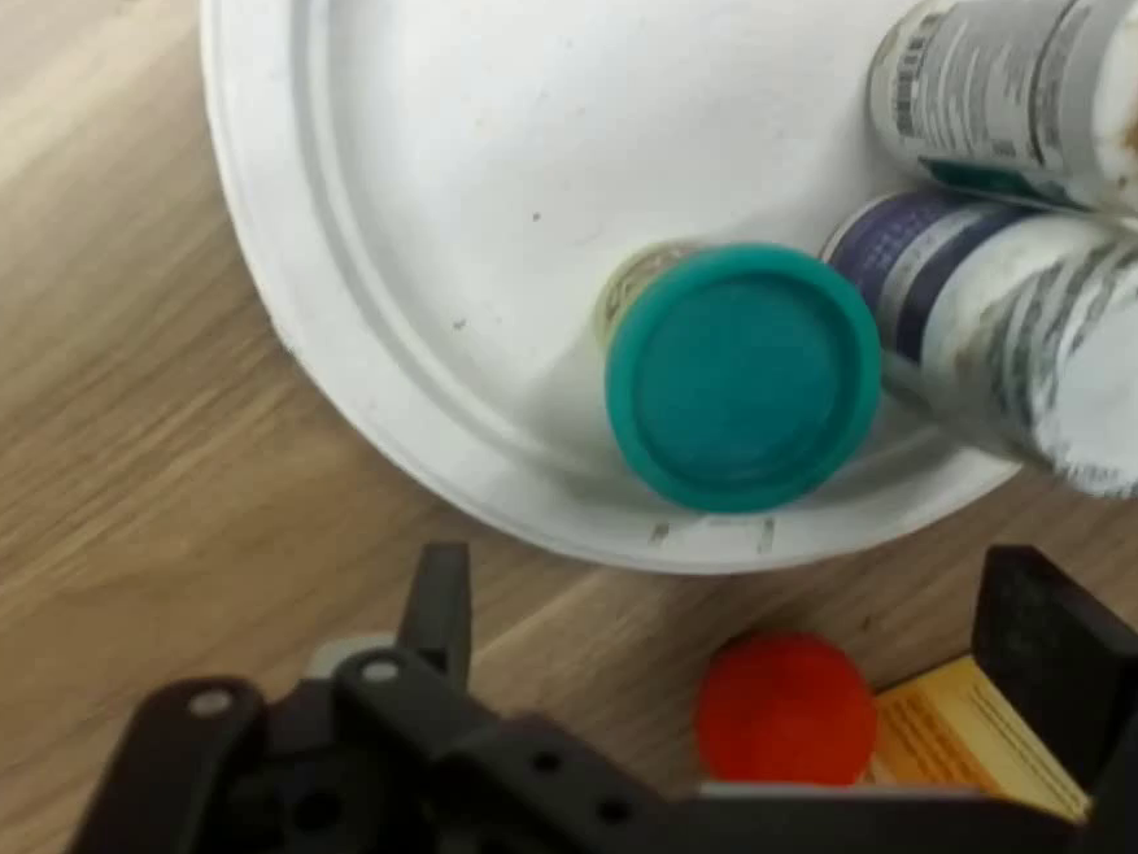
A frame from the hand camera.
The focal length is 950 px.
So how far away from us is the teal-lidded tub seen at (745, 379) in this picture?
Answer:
0.176 m
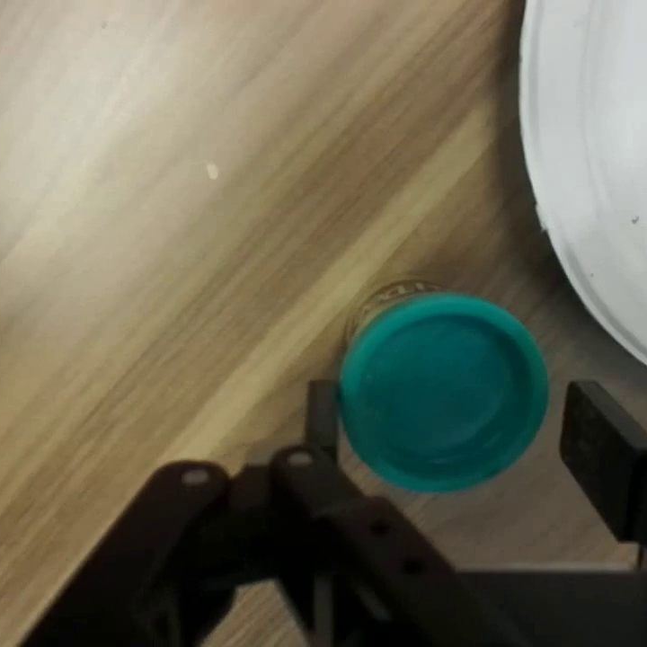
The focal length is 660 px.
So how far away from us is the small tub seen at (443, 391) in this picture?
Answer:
0.162 m
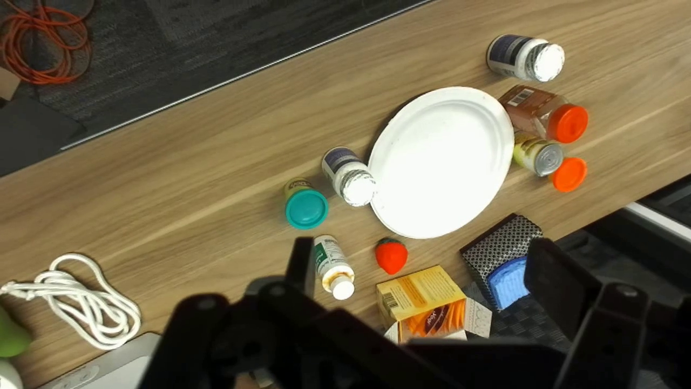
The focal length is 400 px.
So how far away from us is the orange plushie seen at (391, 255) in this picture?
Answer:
0.549 m
